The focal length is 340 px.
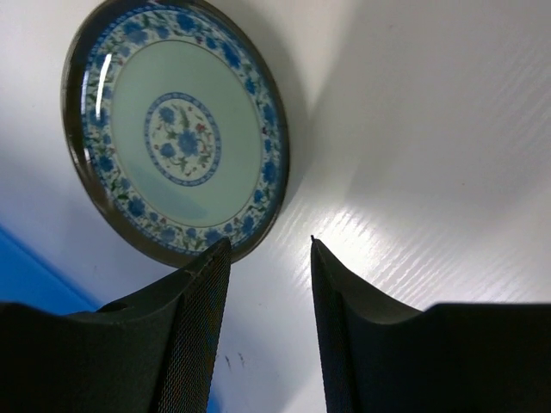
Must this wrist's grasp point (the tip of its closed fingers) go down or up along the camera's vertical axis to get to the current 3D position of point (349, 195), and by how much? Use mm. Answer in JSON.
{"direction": "up", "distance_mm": 23}

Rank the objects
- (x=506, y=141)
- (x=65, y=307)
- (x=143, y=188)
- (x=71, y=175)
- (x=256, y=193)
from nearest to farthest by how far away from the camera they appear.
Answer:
1. (x=506, y=141)
2. (x=256, y=193)
3. (x=143, y=188)
4. (x=71, y=175)
5. (x=65, y=307)

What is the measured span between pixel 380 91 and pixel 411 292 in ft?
0.331

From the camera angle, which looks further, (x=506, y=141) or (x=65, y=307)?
(x=65, y=307)

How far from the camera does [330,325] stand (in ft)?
0.281

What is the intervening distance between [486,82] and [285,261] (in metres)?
0.130

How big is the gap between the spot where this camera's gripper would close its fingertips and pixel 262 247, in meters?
0.051

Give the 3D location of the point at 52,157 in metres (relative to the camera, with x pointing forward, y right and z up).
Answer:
(0.246, -0.170, 0.034)

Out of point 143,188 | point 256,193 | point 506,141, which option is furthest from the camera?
point 143,188

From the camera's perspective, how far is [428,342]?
0.120ft

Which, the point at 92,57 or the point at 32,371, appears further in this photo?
the point at 92,57

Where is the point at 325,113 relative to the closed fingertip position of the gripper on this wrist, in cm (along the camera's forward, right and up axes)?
(1.2, 2.6, 6.2)

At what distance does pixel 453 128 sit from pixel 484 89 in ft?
0.060

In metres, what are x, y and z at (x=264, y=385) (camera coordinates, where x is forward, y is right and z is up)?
(0.237, -0.013, -0.128)

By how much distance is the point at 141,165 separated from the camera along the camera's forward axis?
0.694ft

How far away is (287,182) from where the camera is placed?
17.8 cm

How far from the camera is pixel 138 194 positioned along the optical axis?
218mm

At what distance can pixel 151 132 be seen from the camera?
0.659ft

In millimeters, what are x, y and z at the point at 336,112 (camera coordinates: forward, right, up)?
(159, 25, 43)

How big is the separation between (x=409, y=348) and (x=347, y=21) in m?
0.143

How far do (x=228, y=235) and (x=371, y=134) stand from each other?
10.0cm

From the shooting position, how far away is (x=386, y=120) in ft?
0.498

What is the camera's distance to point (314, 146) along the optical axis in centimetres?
16.8

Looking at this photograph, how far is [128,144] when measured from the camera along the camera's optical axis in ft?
0.689

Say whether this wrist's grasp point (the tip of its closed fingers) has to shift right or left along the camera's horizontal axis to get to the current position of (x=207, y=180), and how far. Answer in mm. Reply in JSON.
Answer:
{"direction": "left", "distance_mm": 39}

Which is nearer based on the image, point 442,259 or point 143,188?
point 442,259

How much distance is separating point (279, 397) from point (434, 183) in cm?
18.1
